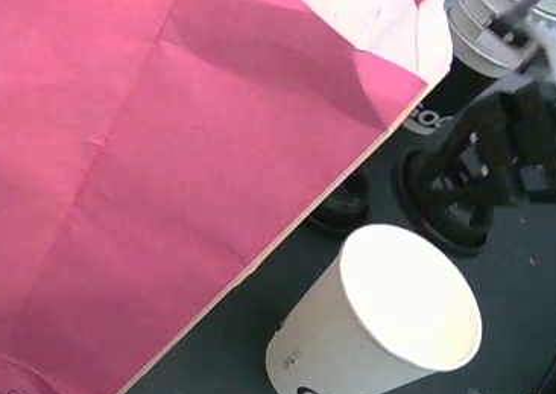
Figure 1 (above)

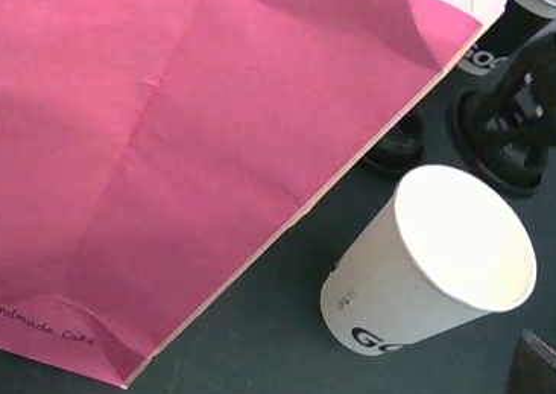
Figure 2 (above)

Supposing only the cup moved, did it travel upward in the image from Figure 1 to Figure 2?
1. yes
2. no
1.
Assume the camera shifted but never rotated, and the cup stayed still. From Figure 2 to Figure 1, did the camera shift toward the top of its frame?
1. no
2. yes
2.
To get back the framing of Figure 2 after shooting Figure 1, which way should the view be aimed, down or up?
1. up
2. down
2.
